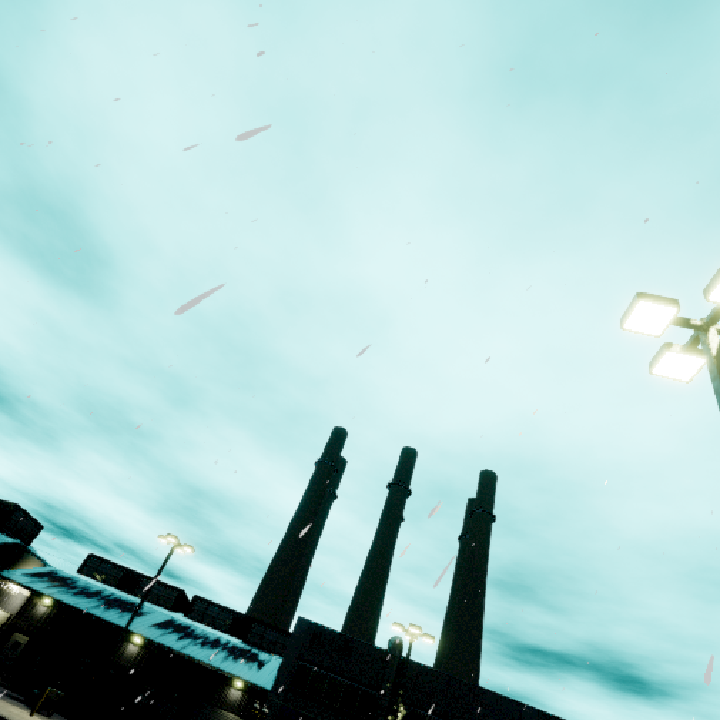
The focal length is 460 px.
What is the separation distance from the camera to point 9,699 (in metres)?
26.9

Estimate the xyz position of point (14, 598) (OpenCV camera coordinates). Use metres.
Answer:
(-29.45, 20.28, 38.78)

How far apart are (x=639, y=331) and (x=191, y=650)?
38.0 metres

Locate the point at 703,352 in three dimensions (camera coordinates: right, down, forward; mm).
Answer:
(5556, -122, 7469)

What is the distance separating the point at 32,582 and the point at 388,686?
29.1 meters

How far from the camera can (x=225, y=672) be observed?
106 ft

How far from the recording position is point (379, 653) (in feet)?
106

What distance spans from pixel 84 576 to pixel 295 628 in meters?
24.8

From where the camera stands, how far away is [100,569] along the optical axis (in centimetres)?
4503

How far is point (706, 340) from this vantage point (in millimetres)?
7483

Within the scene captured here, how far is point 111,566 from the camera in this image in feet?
148

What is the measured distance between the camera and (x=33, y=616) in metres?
39.3

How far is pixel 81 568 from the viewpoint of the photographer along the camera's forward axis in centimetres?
4490

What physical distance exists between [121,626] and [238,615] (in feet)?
38.1

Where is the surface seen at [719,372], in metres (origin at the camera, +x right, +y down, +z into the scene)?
(5.40, 0.19, 6.95)

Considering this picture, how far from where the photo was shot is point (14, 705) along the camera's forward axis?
84.3ft

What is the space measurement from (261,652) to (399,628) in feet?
62.2
